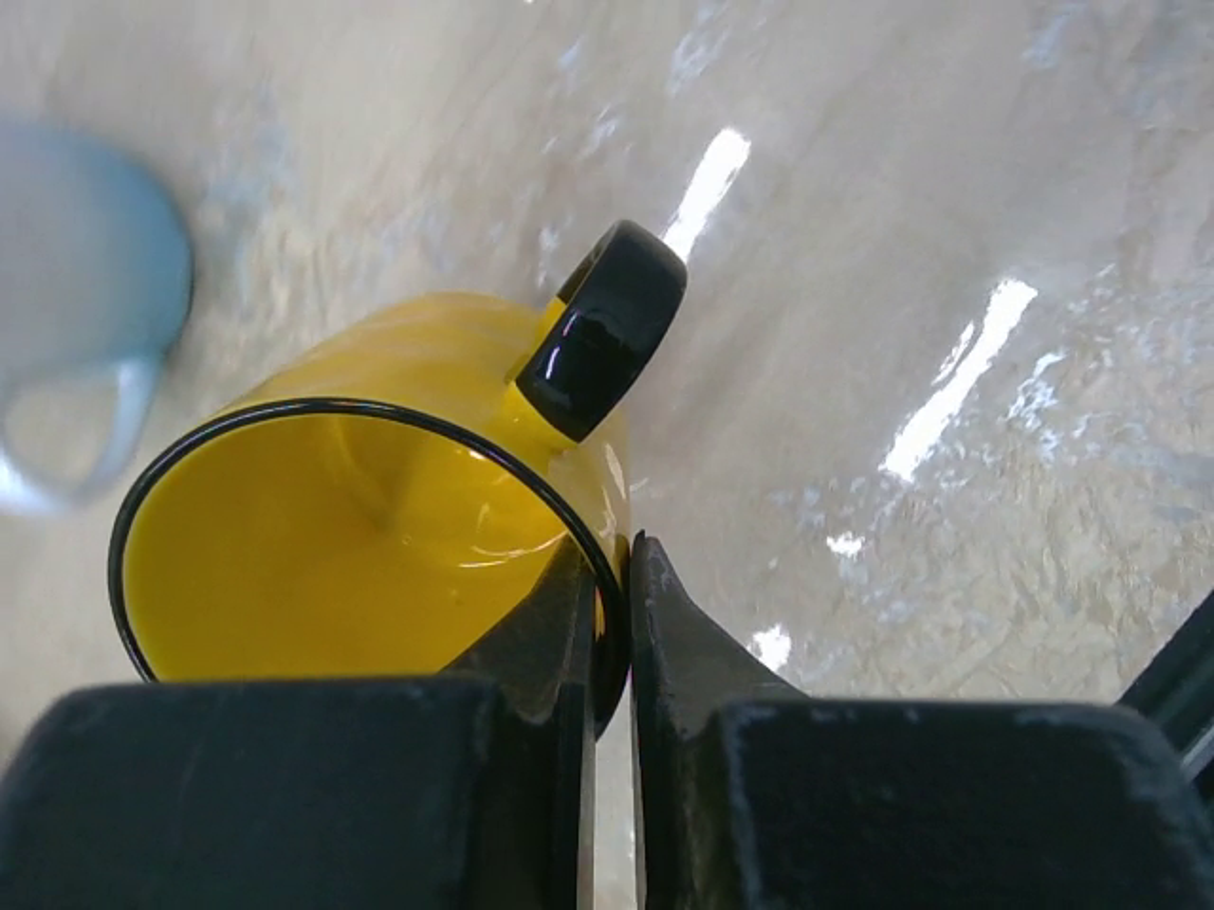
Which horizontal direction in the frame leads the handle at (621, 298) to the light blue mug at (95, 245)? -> Left
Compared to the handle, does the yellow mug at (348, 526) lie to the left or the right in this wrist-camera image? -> Left
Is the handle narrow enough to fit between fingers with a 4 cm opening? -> Yes
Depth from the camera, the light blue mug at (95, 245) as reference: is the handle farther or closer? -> Closer
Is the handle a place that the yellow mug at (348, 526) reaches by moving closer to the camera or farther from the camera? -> Closer
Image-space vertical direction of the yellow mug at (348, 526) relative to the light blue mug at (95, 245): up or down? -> Down
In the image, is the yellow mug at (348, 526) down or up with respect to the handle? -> Down
